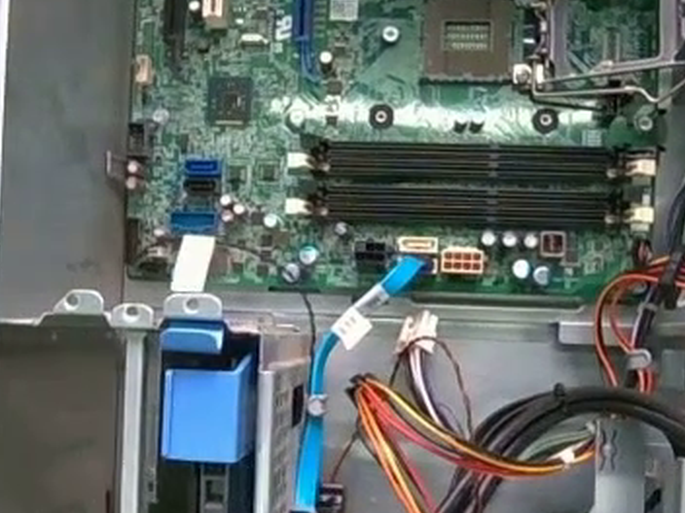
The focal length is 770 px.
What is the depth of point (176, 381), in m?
0.221
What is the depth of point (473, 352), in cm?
36.2
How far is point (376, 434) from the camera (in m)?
0.304
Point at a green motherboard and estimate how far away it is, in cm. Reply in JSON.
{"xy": [357, 10], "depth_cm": 35.8}
